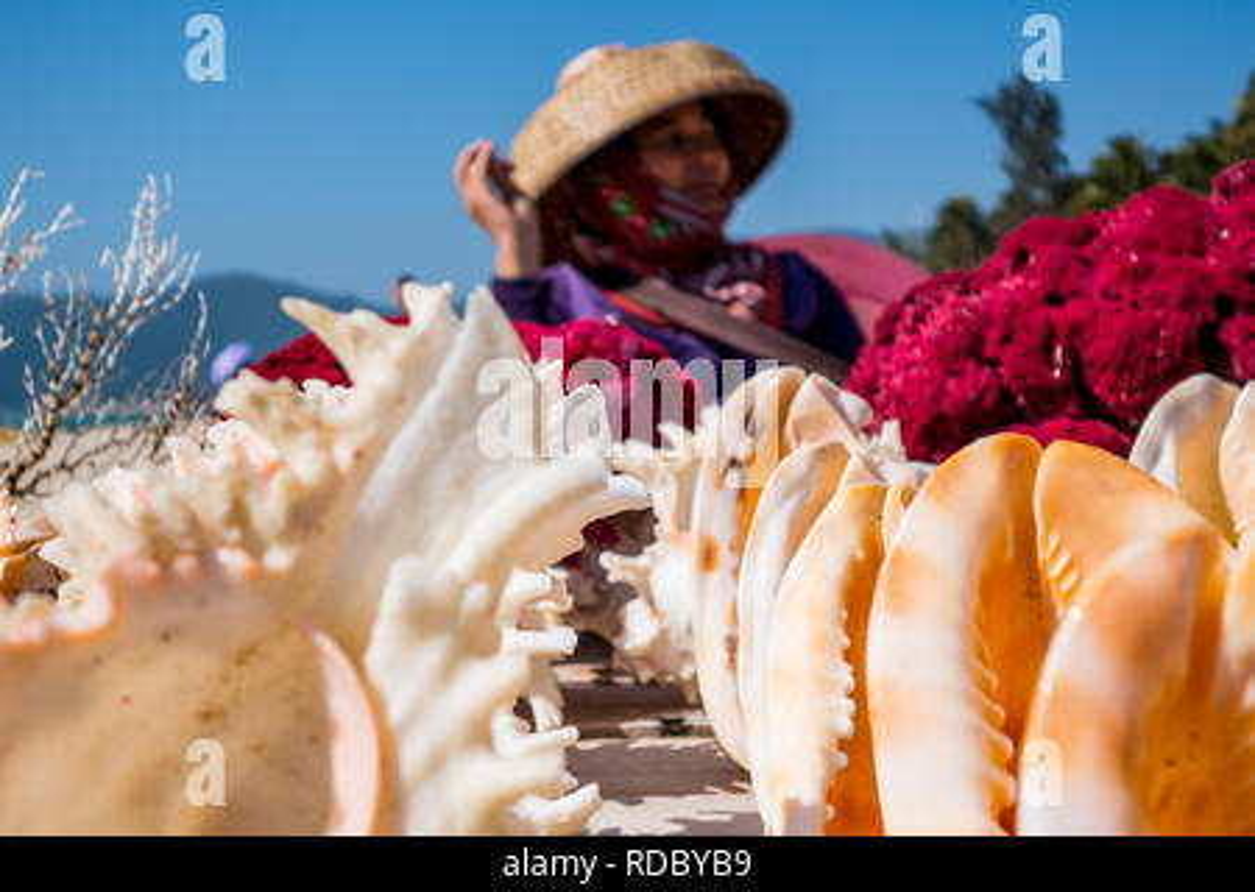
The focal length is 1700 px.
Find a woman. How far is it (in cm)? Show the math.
Position in the image: (648, 204)
Opposite edges: (478, 140), (860, 333)
Span in pixels = sqrt((860 - 478)^2 + (333 - 140)^2) = 428 px
Actual span ≈ 55.4 cm
Depth = focal length * actual span / span in pixels = 1700 * 55.4 / 428 = 220.0 cm
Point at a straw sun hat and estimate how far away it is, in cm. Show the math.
Position in the image: (640, 98)
Opposite edges: (520, 129), (779, 93)
Span in pixels = sqrt((779 - 520)^2 + (129 - 93)^2) = 261 px
Actual span ≈ 32.5 cm
Depth = focal length * actual span / span in pixels = 1700 * 32.5 / 261 = 211.7 cm
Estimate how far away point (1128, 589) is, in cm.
85.2
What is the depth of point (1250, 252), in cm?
120.1
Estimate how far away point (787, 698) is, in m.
0.903
